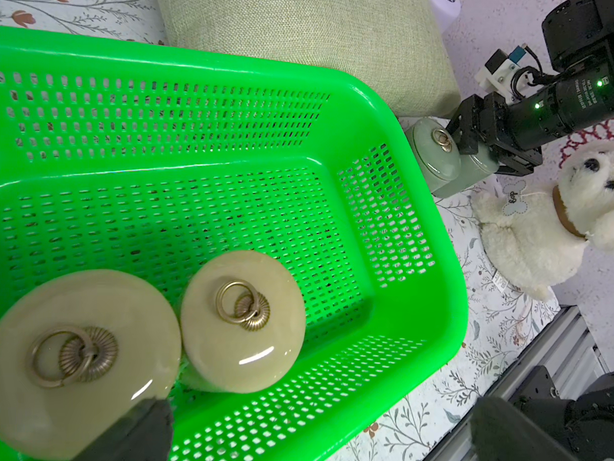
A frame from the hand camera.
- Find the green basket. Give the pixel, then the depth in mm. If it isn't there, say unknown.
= [184, 58], 236 mm
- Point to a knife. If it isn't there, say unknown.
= unknown
